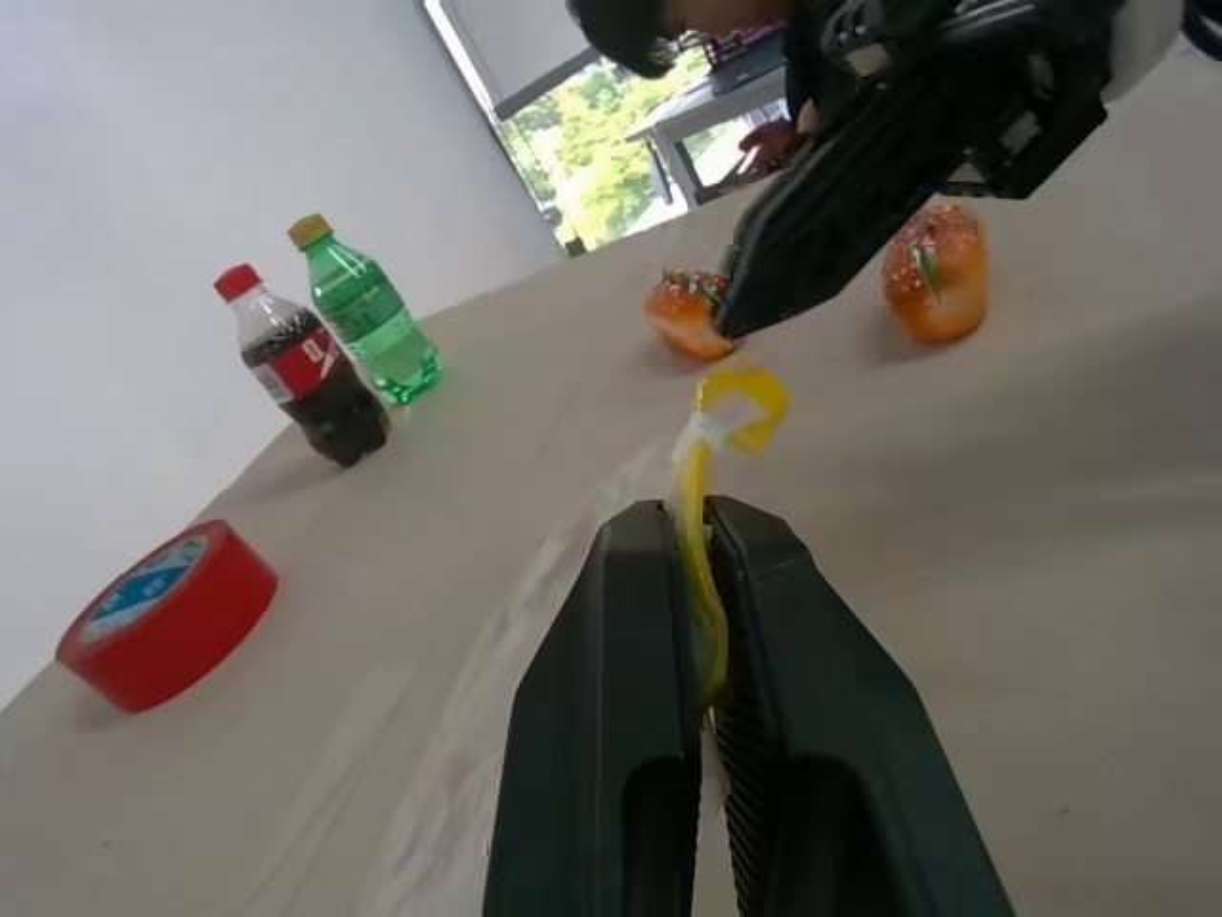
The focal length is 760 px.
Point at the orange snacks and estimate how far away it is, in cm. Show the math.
Location: (936, 266)
Endpoints: (879, 274), (985, 270)
Size in the image = sqrt((985 - 879)^2 + (274 - 270)^2) = 106 px
True size: about 4.0 cm
Depth = focal length * true size / size in the image = 760 * 4.0 / 106 = 28.7 cm
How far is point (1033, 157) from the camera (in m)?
0.168
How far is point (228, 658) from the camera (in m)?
0.424
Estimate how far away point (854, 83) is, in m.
0.162
